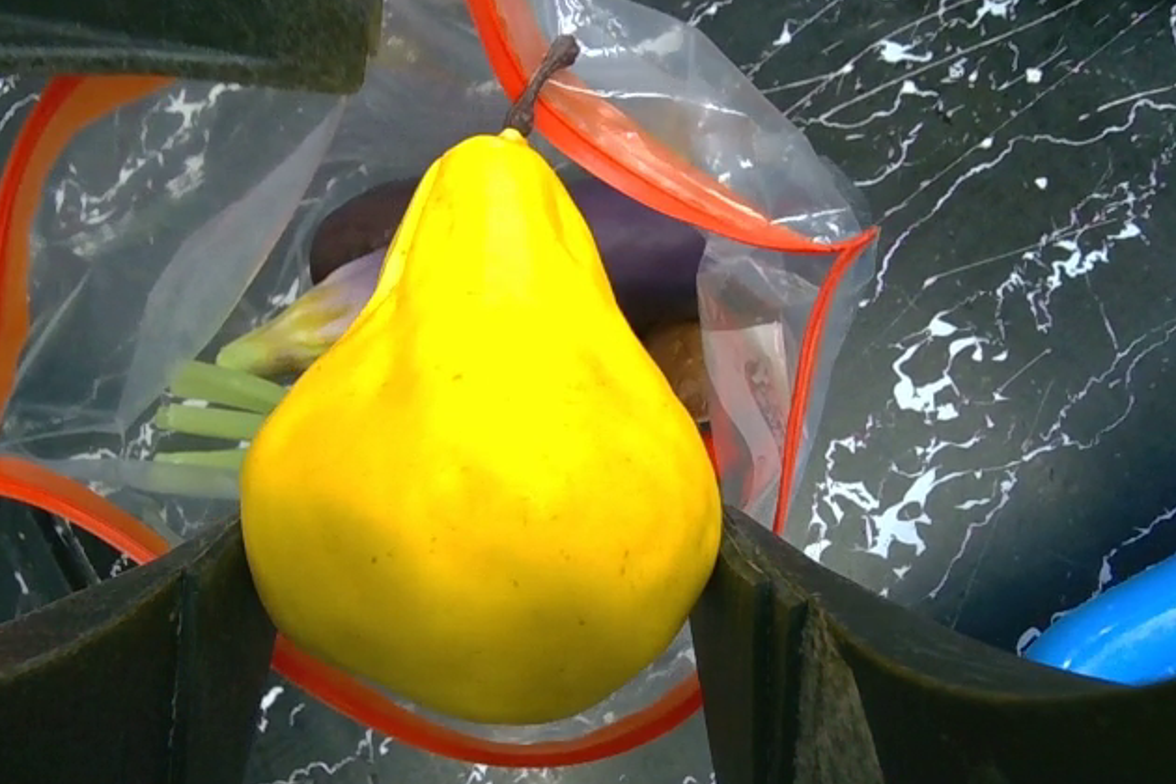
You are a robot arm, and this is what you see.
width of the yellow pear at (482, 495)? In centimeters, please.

About 6.2 cm

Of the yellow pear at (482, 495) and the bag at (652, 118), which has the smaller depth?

The yellow pear

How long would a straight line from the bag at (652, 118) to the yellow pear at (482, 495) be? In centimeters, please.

About 8.2 cm

